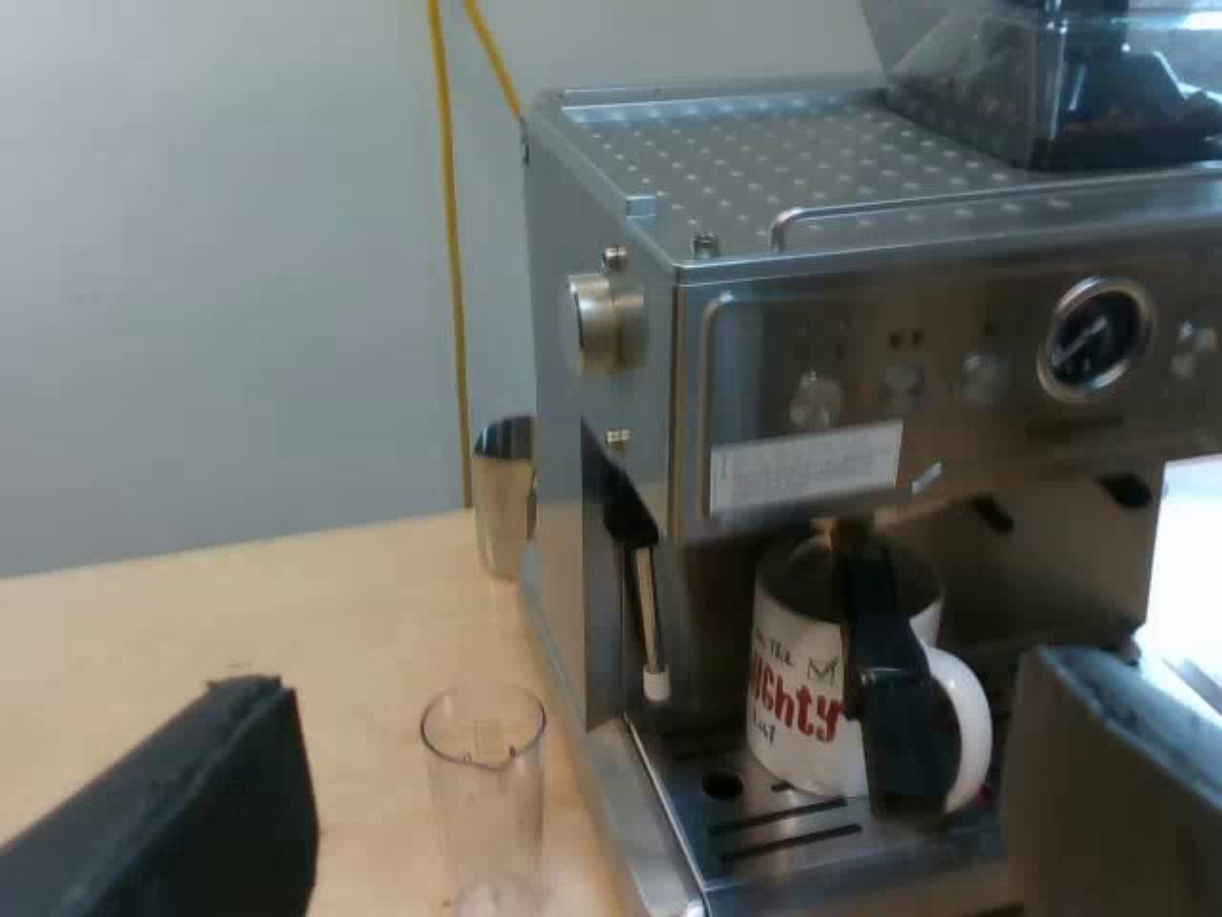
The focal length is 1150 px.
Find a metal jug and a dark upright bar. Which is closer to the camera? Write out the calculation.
Metal jug: pixel (505, 488), depth: about 73.4 cm
Dark upright bar: pixel (888, 669), depth: about 37.3 cm
Comparison: 37.3 < 73.4
Answer: dark upright bar
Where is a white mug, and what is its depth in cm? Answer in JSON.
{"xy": [812, 679], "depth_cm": 48.8}
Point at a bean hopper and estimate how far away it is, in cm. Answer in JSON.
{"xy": [1049, 67], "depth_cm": 43.6}
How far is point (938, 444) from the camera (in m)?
0.402
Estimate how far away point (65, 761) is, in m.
0.621
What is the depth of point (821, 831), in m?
0.501
